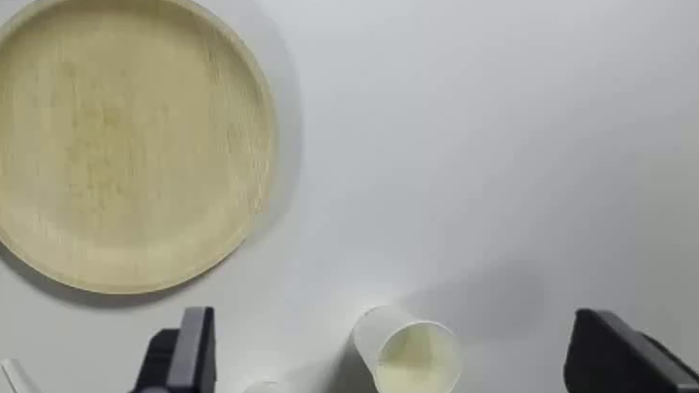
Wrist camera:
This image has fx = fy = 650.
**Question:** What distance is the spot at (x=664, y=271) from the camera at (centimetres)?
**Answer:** 71.9

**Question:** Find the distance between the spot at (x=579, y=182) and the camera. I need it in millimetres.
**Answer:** 671

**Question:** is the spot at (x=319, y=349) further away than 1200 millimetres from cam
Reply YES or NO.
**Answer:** NO

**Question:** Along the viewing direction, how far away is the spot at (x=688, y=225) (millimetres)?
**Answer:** 720

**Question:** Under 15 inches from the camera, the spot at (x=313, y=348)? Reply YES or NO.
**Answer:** NO

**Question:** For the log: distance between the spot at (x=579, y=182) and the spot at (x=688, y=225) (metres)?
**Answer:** 0.139

